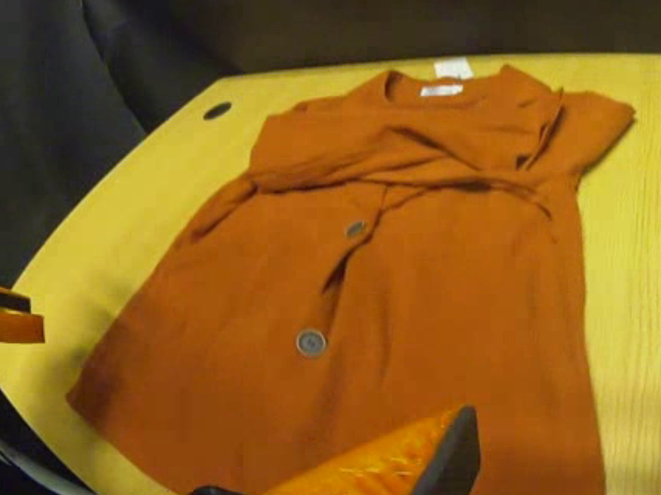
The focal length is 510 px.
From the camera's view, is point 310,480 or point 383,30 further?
point 383,30

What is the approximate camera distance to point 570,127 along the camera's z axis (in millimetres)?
528

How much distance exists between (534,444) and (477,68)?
0.662m

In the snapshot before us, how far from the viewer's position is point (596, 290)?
36.4 centimetres

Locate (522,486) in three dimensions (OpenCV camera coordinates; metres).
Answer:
(0.103, 0.181, 0.280)

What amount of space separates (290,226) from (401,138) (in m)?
0.194

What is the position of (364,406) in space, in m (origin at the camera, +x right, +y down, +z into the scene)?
(0.016, 0.138, 0.379)

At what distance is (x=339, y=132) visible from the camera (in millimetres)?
689

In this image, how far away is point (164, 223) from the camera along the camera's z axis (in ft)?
2.428

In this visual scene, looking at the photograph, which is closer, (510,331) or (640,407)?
(640,407)

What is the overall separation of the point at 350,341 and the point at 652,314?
0.823ft

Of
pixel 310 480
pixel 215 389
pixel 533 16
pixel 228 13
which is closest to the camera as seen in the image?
pixel 310 480

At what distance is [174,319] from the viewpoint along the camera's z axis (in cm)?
54.8

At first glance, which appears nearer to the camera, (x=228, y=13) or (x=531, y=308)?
(x=531, y=308)

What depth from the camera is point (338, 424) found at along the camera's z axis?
0.376m

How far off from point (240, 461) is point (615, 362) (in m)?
0.316

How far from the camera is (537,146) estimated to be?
20.56 inches

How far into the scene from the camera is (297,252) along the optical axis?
0.557 meters

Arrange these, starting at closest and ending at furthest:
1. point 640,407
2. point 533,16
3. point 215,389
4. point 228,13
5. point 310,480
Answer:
point 310,480 → point 640,407 → point 215,389 → point 533,16 → point 228,13

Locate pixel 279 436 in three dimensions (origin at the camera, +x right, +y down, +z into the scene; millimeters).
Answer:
(-58, 168, 386)

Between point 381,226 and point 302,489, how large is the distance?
1.459 ft

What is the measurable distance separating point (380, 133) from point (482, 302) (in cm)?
33.1

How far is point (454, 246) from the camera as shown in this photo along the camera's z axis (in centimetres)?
47.8
